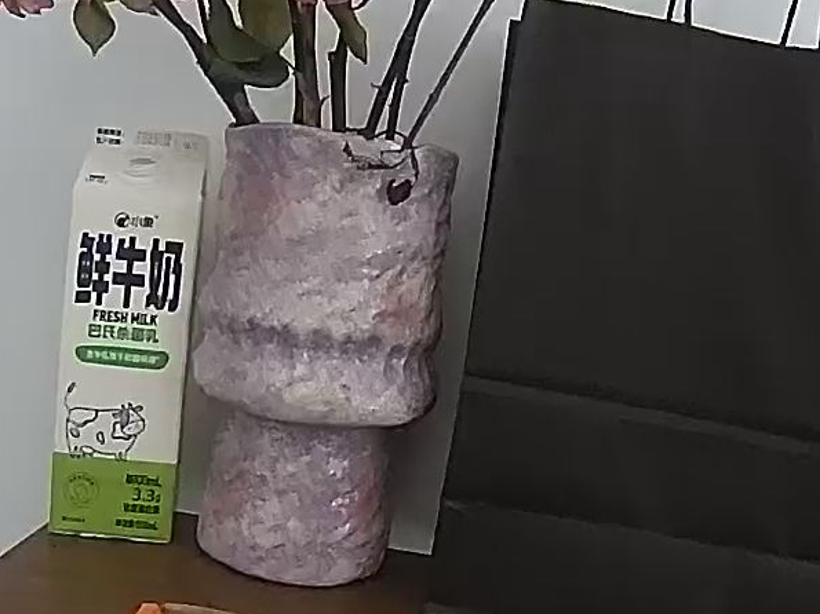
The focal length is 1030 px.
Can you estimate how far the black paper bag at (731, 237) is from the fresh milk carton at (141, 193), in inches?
about 12.4 in
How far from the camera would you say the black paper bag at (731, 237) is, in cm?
about 48.8 cm
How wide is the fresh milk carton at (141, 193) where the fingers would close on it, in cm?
about 7.1 cm
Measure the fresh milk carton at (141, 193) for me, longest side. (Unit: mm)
about 236 mm
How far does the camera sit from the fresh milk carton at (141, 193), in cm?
about 55.0 cm
